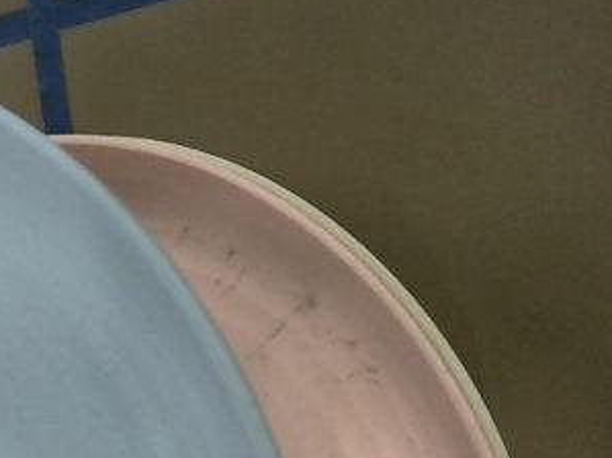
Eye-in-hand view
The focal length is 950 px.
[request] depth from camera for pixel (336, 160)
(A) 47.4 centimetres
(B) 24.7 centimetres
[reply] B
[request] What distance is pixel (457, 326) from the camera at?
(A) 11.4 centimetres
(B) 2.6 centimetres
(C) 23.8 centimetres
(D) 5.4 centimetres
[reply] C
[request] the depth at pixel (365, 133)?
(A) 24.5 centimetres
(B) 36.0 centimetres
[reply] A
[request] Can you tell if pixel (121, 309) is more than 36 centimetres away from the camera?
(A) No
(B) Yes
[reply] A
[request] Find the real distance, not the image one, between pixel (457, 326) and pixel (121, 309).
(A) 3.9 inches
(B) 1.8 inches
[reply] A
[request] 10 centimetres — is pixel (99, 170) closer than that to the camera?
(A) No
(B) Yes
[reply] A
